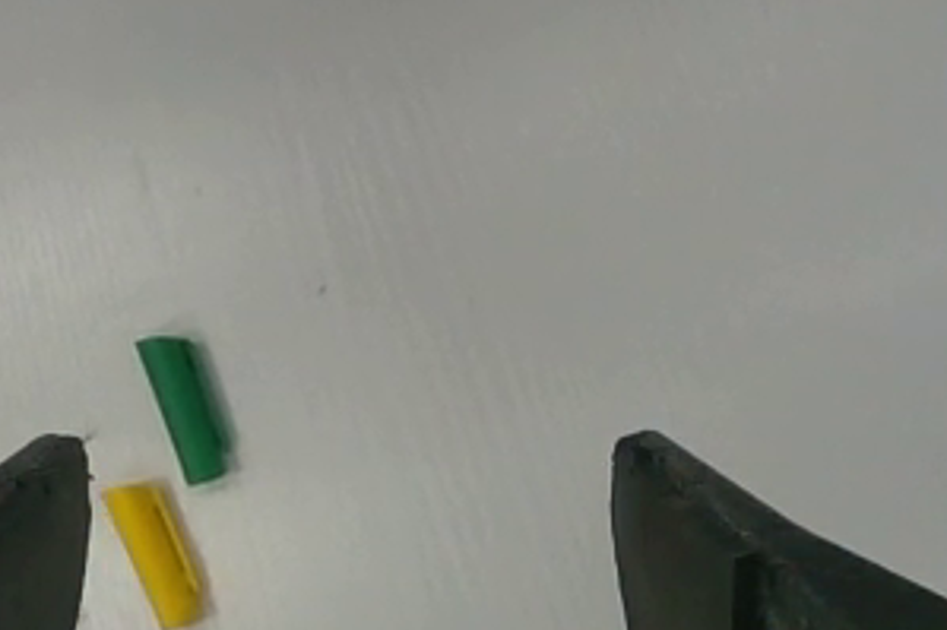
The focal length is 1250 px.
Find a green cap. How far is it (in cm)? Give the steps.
Pixel: (185, 409)
Edges: (164, 338), (214, 475)
Span in pixels = √((214 - 164)² + (475 - 338)²) = 146 px
Real span ≈ 3.9 cm
Depth = focal length × real span / span in pixels = 1250 × 3.9 / 146 = 33.4 cm
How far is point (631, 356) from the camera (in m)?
0.31
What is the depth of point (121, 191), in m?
0.35
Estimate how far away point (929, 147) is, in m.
0.30
